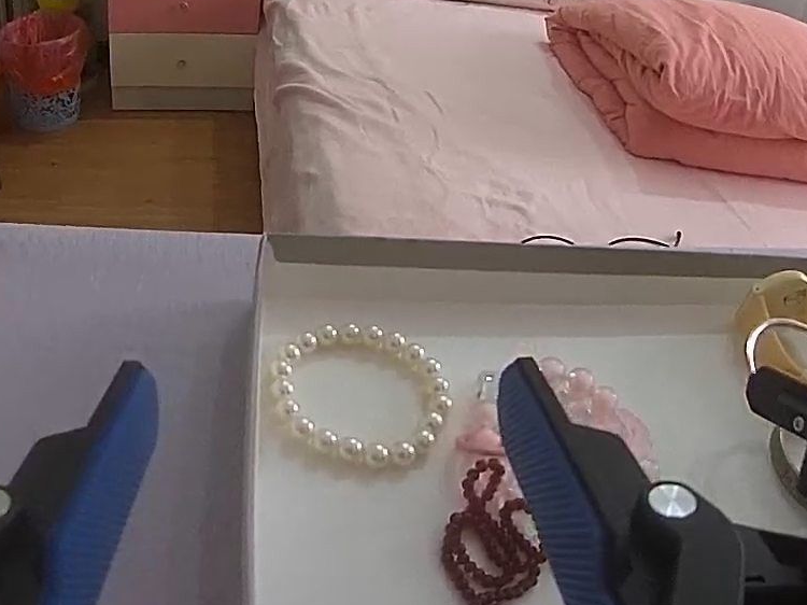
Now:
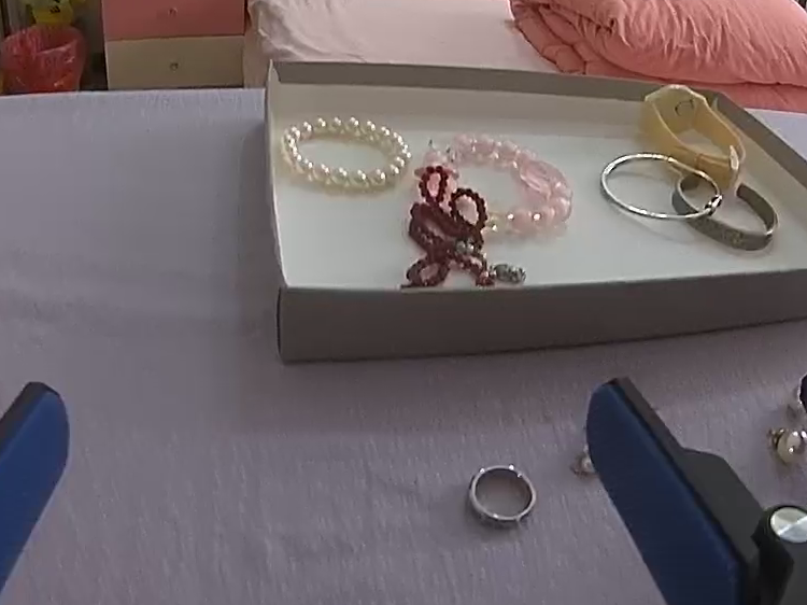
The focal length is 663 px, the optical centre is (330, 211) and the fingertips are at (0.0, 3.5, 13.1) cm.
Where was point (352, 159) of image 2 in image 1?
[369, 404]
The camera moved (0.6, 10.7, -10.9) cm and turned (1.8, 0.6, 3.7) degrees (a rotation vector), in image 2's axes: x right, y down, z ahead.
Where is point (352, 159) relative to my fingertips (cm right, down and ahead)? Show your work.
Match in image 1: (369, 404)
Lens distortion: small
With the camera's turn undone = (369, 404) rotated by (-1.8, -0.6, -3.7) degrees = (376, 424)
Parallax in y = 424 - 159 = 265 px
Pixels from centre = 424 - 211 = 213 px
Depth = (focal length * move down - pixels from centre * move ahead) / parallax = (663 * 10.7 - 213 * (-10.9)) / 265 = (7094.1 - (-2321.7)) / 265 = 9415.8 / 265 = 35.5 cm
Right of the camera = (x - centre x) * depth / focal length = (352 - 330) * 35.5 / 663 = 1.2 cm
Down from the camera = (y - centre y) * depth / focal length = (159 - 211) * 35.5 / 663 = -2.8 cm
Offset = (right, down, depth) - fingertips = (1.2, -2.8, 35.5) - (0.0, 3.5, 13.1) = (1.2, -6.3, 22.4) cm
Would closing now pinch that exact spot? no
